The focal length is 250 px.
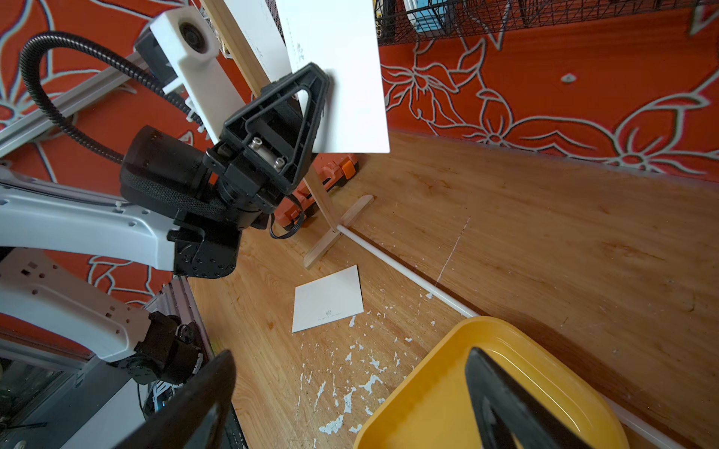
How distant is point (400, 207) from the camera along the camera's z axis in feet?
1.884

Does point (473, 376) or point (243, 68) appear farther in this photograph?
point (243, 68)

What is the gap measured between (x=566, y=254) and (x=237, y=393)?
0.582m

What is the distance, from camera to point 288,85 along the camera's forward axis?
0.644ft

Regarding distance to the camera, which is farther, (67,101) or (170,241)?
(67,101)

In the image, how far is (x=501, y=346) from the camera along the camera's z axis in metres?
0.328

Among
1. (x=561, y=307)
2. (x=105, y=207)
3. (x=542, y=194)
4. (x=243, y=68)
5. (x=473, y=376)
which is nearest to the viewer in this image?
(x=473, y=376)

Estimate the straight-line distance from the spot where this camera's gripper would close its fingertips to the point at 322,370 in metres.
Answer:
0.367

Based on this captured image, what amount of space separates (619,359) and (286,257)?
57.1cm

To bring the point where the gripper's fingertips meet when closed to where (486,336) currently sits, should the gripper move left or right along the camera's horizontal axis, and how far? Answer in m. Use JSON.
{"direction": "right", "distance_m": 0.176}

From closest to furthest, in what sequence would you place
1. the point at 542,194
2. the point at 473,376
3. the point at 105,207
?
the point at 473,376 → the point at 105,207 → the point at 542,194

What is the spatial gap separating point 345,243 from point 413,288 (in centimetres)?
18.7

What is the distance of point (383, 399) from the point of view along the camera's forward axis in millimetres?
355

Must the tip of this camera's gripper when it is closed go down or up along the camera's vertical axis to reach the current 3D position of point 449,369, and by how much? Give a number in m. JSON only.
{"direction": "down", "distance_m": 0.140}

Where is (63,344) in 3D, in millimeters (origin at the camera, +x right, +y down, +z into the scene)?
(-721, 293, 629)

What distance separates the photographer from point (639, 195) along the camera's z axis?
0.400m

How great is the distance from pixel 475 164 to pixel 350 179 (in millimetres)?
319

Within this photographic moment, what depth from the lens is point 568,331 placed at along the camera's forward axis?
327 millimetres

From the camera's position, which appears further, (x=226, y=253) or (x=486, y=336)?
(x=486, y=336)

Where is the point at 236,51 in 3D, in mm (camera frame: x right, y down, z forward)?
(-142, -193, 310)

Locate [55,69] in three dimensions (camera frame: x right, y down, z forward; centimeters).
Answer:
(-56.1, -26.3, 47.4)

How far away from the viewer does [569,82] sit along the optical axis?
447 millimetres

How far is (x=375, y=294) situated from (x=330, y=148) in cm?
31.3

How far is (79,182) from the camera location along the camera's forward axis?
21.37 inches

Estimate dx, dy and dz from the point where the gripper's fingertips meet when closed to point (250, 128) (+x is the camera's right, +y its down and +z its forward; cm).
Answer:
(-8.5, -12.1, 11.4)

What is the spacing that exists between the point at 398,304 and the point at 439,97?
1.628 feet

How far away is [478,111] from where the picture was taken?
0.591m
